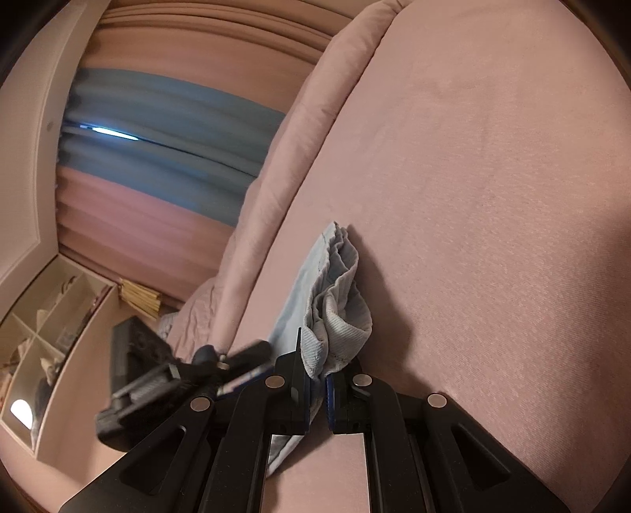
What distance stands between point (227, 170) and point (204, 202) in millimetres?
235

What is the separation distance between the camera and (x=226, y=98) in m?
0.967

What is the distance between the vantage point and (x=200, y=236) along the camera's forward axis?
4.531 ft

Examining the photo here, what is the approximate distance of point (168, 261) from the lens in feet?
4.659

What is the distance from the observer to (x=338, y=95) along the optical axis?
0.399 meters

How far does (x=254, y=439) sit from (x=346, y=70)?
1.838 feet

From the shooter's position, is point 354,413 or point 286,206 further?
point 286,206

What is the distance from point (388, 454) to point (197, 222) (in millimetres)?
1502

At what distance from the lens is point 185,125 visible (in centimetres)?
101.1

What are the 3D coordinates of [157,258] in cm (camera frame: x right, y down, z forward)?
(-104.2, -6.6, 138.9)

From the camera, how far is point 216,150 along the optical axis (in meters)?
1.116

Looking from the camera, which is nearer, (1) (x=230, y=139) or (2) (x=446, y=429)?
(2) (x=446, y=429)

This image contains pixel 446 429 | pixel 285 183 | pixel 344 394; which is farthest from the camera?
pixel 285 183

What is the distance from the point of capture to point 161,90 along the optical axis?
2.843 ft

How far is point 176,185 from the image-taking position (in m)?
1.185

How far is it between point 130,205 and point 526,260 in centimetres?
168.0

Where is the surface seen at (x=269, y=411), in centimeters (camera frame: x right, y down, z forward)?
(-1.5, 4.7, 7.0)

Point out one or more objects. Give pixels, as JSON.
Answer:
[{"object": "sheet", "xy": [493, 197]}]
